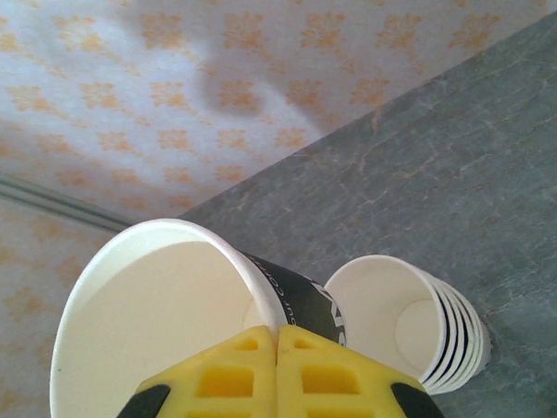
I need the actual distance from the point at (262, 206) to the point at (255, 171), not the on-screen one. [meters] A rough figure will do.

approx 0.08 meters

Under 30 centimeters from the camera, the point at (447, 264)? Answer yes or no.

no

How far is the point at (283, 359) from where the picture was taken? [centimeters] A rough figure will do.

7 centimeters from the camera.

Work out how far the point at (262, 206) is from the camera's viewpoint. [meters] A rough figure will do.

Its depth is about 0.63 meters.

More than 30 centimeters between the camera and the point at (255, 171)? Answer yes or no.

yes

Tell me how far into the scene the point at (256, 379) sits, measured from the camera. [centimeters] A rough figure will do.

The camera is 7 centimeters from the point at (256, 379).

